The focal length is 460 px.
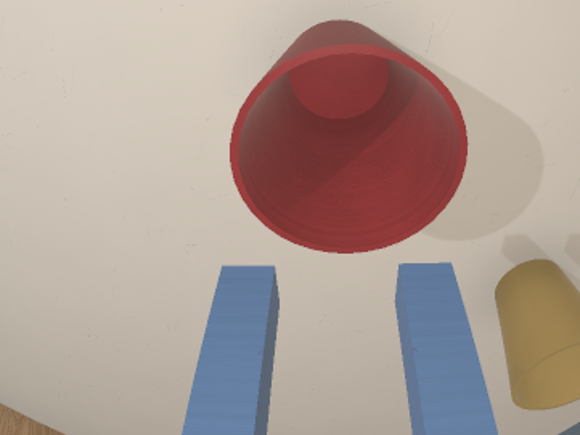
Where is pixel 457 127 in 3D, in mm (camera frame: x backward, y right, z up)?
(-147, 57, 31)

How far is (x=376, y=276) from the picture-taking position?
1.070ft

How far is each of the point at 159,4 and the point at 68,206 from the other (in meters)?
0.158

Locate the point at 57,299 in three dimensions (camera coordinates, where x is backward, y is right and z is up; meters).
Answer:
(-0.360, -0.205, -0.069)

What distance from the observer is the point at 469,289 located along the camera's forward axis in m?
0.331

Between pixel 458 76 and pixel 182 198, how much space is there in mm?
185

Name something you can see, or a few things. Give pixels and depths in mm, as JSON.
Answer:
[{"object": "cup", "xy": [347, 143], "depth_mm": 232}]

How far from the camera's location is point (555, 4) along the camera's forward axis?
201 millimetres

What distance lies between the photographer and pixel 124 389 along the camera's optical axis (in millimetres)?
439

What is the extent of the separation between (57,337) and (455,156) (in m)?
0.397

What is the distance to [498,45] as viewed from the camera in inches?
8.68

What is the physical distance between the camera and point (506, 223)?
0.959 ft

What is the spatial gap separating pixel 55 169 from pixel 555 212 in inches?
13.68

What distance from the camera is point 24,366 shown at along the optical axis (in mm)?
433

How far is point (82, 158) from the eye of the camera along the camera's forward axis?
0.908 feet
